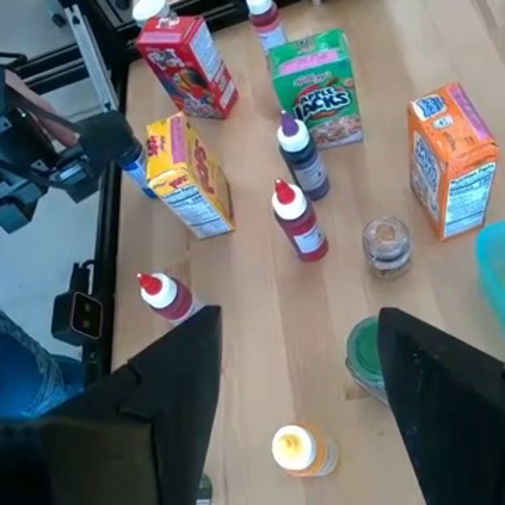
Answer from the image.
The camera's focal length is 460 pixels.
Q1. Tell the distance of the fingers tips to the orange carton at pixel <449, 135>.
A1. 0.273 m.

